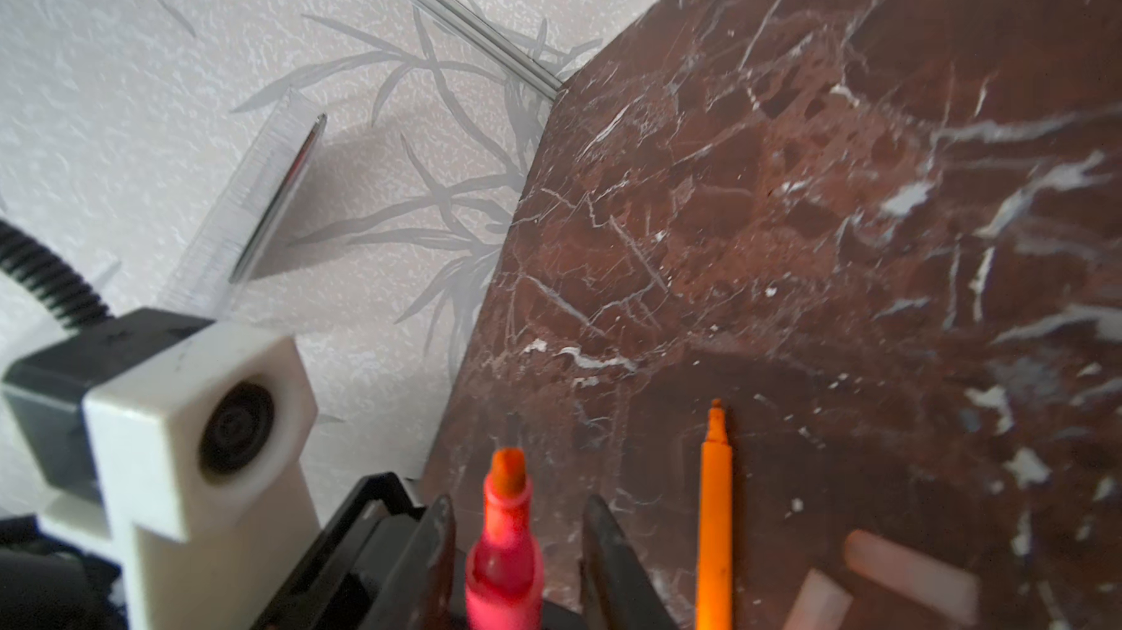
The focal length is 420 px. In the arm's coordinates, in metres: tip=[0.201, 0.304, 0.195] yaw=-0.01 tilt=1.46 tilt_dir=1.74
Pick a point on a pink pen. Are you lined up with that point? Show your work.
Pink pen: pixel (505, 563)
Going straight down, the gripper lands at: (507, 513)
Error right in the image ~ 0.010 m
Error up in the image ~ -0.013 m
Image right, in the arm's axes = (cos(yaw), sin(yaw)) = (cos(-0.01), sin(-0.01)) = (1.000, -0.010)
Image up, in the arm's axes = (-sin(yaw), cos(yaw)) = (0.010, 1.000)
Move = error right * image right + error up * image up = 0.010 * (1.000, -0.010) + (-0.013) * (0.010, 1.000) = (0.010, -0.013) m
Goal = tip + move = (0.201, 0.304) + (0.010, -0.013) = (0.211, 0.291) m
Distance to move = sqrt(0.010**2 + (-0.013)**2) = 0.016 m
Lined up (within 0.02 m)? 0.016 < 0.02, so yes
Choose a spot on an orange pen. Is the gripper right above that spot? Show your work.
Orange pen: pixel (715, 574)
Going straight down, the gripper lands at: (507, 513)
Error right in the image ~ -0.068 m, ignoring height (the point only appears right of the landing spot because of the viewpoint)
Error up in the image ~ 0.034 m, ignoring height (the point only appears below the landing spot because of the viewpoint)
Image right, in the arm's axes = (cos(yaw), sin(yaw)) = (cos(-0.01), sin(-0.01)) = (1.000, -0.010)
Image up, in the arm's axes = (-sin(yaw), cos(yaw)) = (0.010, 1.000)
Move = error right * image right + error up * image up = -0.068 * (1.000, -0.010) + 0.034 * (0.010, 1.000) = (-0.068, 0.035) m
Goal = tip + move = (0.201, 0.304) + (-0.068, 0.035) = (0.133, 0.339) m
Distance to move = sqrt((-0.068)**2 + 0.035**2) = 0.076 m
Lined up (within 0.02 m)? 0.076 >= 0.02, so no
